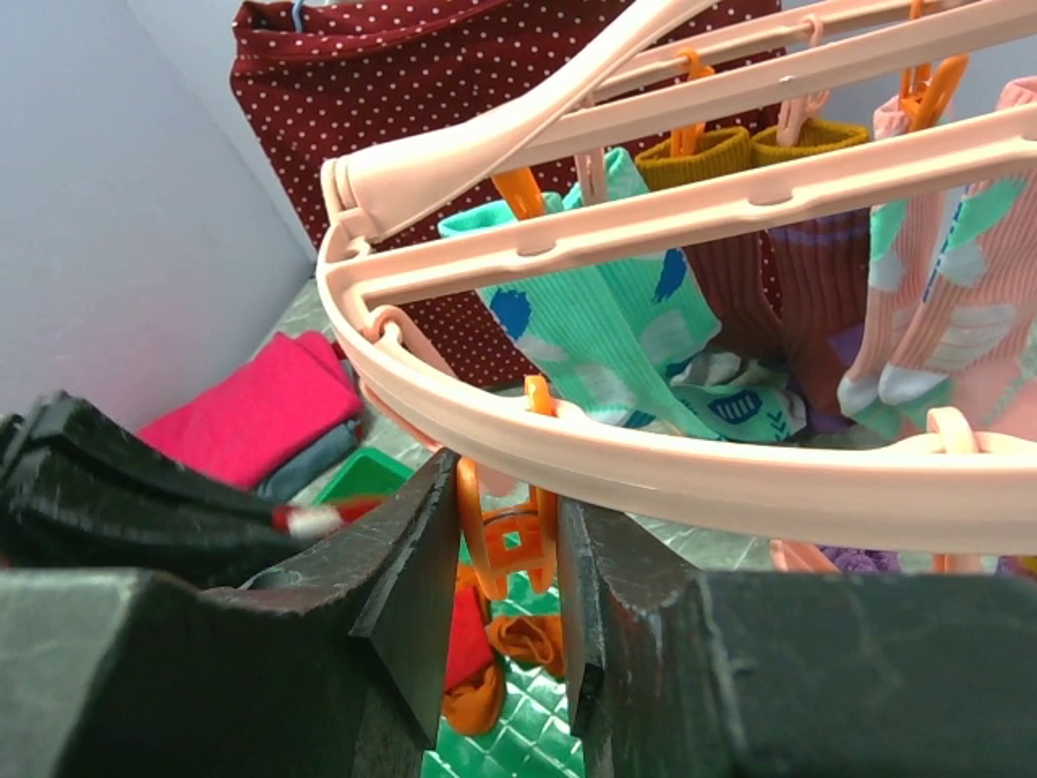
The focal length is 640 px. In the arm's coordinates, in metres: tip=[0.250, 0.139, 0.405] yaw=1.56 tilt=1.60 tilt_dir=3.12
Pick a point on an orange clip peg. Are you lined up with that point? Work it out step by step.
Orange clip peg: at (530, 519)
Where the gripper would land if it went straight down: (508, 465)
Offset right in the picture ≈ 0.006 m
Offset up in the picture ≈ -0.016 m
Picture right, in the arm's axes = (cos(yaw), sin(yaw)) = (cos(1.56), sin(1.56)) = (0.011, 1.000)
Picture up, in the arm's axes = (-sin(yaw), cos(yaw)) = (-1.000, 0.011)
Move = offset right × picture right + offset up × picture up = 0.006 × (0.011, 1.000) + (-0.016) × (-1.000, 0.011) = (0.016, 0.006) m
Goal = tip + move = (0.250, 0.139) + (0.016, 0.006) = (0.266, 0.145) m
Distance to move = √(0.016² + 0.006²) = 0.017 m
Lined up (within 0.02 m)? 0.017 < 0.02, so yes
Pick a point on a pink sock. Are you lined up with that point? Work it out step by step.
Pink sock: at (904, 226)
Where the gripper would land if it went straight down: (508, 465)
Offset right in the picture ≈ 0.181 m
Offset up in the picture ≈ 0.226 m
Picture right, in the arm's axes = (cos(yaw), sin(yaw)) = (cos(1.56), sin(1.56)) = (0.011, 1.000)
Picture up, in the arm's axes = (-sin(yaw), cos(yaw)) = (-1.000, 0.011)
Move = offset right × picture right + offset up × picture up = 0.181 × (0.011, 1.000) + 0.226 × (-1.000, 0.011) = (-0.224, 0.183) m
Goal = tip + move = (0.250, 0.139) + (-0.224, 0.183) = (0.026, 0.322) m
Distance to move = √((-0.224)² + 0.183²) = 0.289 m
Lined up (within 0.02 m)? 0.289 ≥ 0.02, so no
